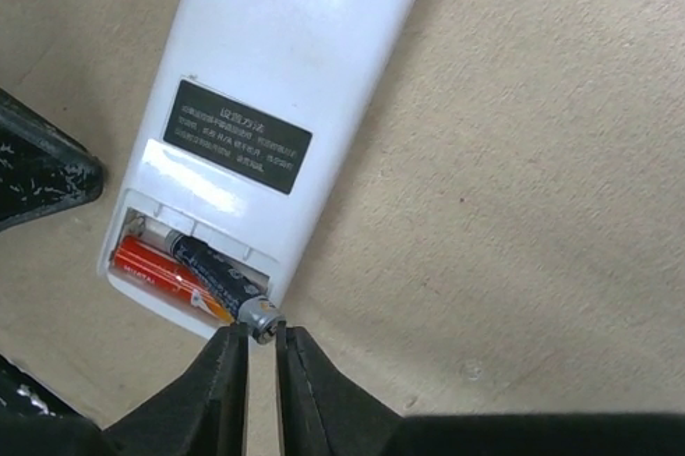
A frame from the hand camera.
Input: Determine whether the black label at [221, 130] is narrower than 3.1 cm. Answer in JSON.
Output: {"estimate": true}
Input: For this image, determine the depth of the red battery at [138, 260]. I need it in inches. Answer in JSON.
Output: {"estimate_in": 6.9}
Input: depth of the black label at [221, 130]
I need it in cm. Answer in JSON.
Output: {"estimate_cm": 15.5}
